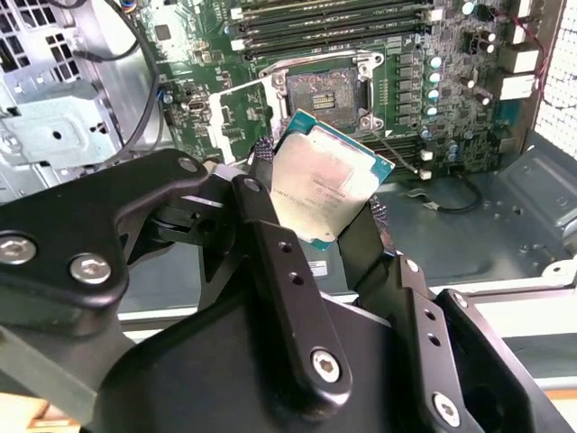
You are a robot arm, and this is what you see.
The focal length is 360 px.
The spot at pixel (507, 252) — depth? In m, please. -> Approximately 0.257 m.
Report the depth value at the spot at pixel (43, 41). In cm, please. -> Approximately 26.9 cm.
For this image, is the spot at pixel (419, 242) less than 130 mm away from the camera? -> No.
